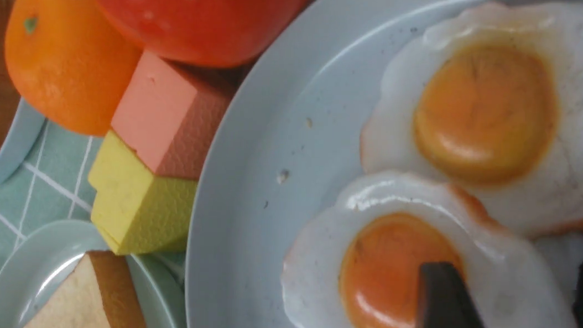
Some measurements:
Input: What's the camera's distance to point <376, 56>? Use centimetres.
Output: roughly 16.3 cm
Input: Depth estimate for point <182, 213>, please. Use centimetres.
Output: roughly 20.9 cm
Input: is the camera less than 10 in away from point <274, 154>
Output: yes
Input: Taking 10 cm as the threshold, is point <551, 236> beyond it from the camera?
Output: yes
